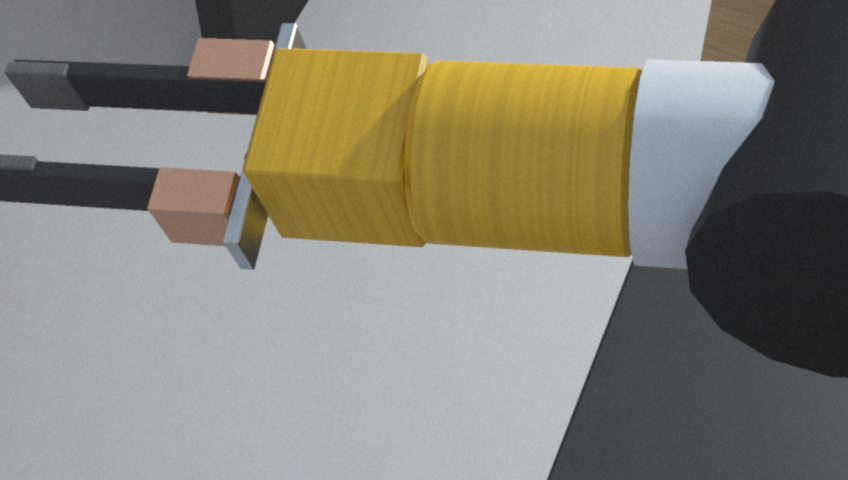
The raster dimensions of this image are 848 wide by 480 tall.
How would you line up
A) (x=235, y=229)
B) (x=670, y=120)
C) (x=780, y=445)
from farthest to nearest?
(x=780, y=445) > (x=235, y=229) > (x=670, y=120)

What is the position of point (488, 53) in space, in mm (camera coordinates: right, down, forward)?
(96, -278, 2255)

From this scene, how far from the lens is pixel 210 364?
192.9 cm

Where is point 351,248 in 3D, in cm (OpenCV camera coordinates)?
(-9.8, 1.1, 203.8)

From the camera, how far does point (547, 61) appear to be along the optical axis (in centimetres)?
224.4

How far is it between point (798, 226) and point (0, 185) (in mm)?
289

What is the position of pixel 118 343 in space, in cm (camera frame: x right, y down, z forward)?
(-39.4, 13.3, 195.0)

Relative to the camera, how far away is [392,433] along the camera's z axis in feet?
6.117

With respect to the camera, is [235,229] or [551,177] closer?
[551,177]

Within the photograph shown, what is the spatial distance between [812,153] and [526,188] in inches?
3.69

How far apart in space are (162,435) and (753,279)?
1474 millimetres

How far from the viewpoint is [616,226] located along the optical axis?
1.609 feet

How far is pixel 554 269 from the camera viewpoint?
2.012 m

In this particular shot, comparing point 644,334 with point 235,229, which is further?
point 644,334

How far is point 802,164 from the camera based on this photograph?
444mm

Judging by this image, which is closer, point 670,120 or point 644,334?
point 670,120

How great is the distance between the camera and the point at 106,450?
1855mm

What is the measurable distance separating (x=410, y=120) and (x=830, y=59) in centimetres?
13.6

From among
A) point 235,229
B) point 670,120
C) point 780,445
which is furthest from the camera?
point 780,445

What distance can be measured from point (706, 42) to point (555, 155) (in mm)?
578

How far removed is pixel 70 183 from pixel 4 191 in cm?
3.3

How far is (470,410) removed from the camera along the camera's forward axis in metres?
1.883

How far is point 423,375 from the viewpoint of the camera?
1915 mm
